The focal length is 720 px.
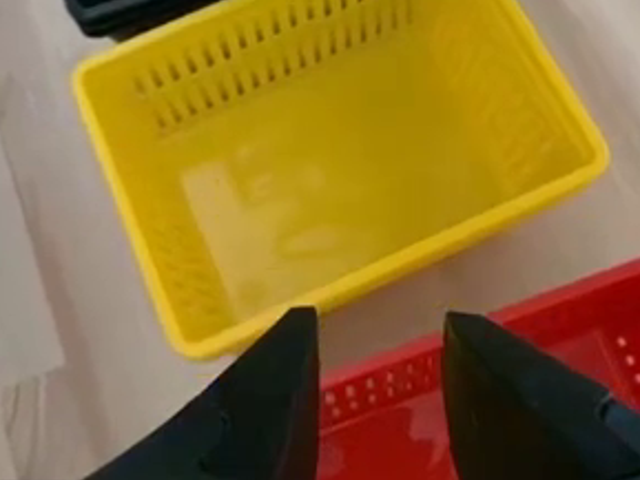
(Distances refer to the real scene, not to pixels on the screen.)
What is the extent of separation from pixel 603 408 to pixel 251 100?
25.0 centimetres

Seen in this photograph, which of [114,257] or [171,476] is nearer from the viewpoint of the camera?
[171,476]

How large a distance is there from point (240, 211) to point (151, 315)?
178 millimetres

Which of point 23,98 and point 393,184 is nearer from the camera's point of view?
point 393,184

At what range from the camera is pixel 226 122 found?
304mm

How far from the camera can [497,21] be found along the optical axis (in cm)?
25.4

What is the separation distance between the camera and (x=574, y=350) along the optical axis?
0.271 meters

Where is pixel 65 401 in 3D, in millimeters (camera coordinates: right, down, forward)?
(-154, 97, 438)

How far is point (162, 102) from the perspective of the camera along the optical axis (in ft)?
0.929

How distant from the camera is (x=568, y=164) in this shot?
249 millimetres

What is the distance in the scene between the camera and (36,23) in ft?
1.675

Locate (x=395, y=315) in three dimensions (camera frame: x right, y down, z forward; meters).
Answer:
(0.046, 0.045, 0.440)

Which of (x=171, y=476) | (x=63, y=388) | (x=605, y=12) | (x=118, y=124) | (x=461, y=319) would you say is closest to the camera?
(x=171, y=476)

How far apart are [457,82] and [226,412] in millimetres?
249

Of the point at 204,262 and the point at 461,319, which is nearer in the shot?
the point at 461,319

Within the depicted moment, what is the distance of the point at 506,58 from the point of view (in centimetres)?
25.9

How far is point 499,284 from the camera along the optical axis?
17.41 inches

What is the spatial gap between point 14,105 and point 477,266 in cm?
33.1

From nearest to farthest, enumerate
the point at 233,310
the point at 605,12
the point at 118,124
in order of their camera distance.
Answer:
the point at 118,124 → the point at 233,310 → the point at 605,12

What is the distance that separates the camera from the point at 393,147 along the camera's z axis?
0.301 metres

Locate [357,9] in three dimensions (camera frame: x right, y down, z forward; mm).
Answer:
(15, -92, 284)

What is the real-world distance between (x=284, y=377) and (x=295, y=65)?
0.769 ft

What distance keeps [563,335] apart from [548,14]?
11.98 inches
